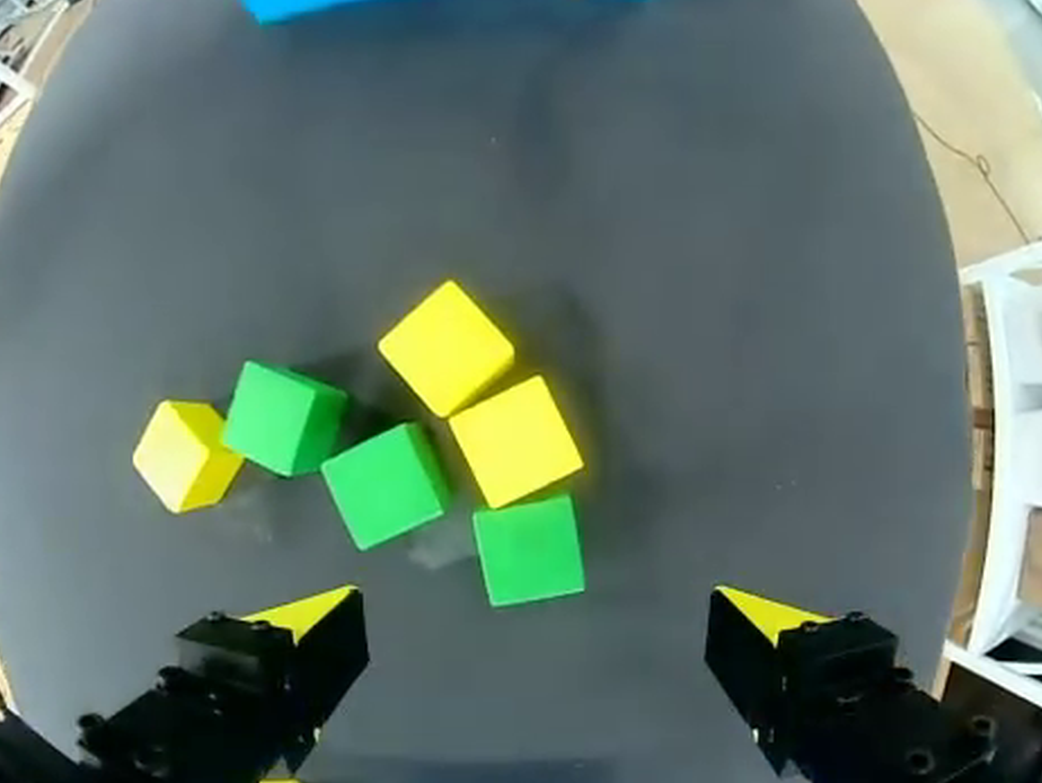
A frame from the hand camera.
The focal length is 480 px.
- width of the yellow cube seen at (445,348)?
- 2.9 cm.
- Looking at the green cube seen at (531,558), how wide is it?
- 2.8 cm.
